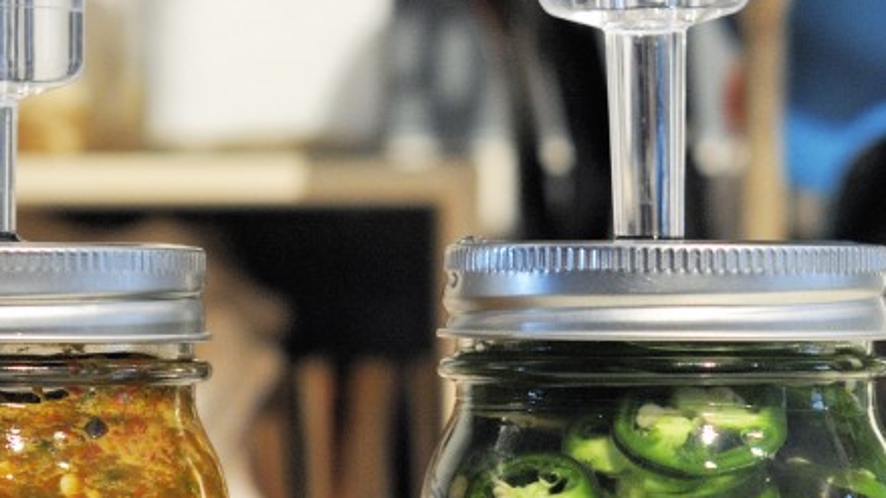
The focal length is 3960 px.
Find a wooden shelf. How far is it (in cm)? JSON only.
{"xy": [124, 188], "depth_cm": 91.4}
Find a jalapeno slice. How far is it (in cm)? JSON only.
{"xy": [703, 428], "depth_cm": 62.6}
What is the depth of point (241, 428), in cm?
97.0
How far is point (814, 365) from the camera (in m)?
0.640
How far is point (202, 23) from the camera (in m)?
0.923
